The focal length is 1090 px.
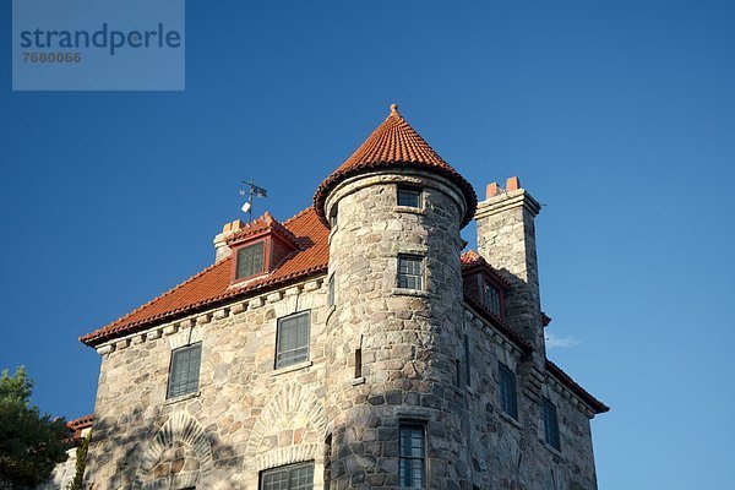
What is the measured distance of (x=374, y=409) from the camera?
24156mm

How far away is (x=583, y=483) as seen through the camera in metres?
32.2

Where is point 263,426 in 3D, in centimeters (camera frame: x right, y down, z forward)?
(-256, 449, 2686)

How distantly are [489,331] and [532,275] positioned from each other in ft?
12.2

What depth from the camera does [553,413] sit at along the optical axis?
3177 centimetres

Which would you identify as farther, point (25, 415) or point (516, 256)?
point (516, 256)

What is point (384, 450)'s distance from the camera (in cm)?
2361

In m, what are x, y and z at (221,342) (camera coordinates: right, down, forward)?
(-3.90, 2.60, 29.00)

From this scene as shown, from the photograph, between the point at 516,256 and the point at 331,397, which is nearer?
the point at 331,397

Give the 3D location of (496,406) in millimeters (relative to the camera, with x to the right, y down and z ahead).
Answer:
(3385, 4220, 28484)

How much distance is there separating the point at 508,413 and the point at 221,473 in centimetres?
783

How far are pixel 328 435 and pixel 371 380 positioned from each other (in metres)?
1.73

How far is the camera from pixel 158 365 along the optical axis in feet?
98.2

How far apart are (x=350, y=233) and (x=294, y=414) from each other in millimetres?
4641

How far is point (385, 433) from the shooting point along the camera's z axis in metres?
23.8

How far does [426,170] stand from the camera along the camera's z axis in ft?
88.9

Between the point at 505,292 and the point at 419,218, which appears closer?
the point at 419,218

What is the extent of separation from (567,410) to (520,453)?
4.43m

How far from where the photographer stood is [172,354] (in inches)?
1177

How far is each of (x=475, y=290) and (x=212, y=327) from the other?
7312 mm

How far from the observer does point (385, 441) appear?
77.8 feet
